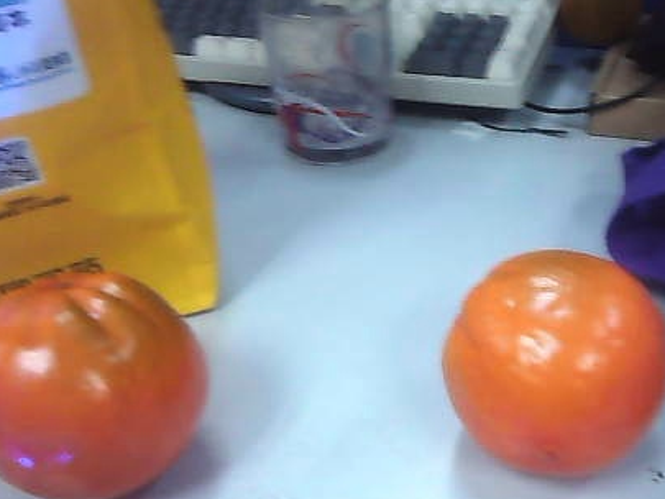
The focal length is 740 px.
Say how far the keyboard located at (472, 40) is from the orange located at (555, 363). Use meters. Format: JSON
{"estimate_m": 0.353}
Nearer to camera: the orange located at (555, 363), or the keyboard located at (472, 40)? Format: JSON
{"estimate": "orange"}
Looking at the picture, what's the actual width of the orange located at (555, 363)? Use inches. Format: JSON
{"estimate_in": 2.8}
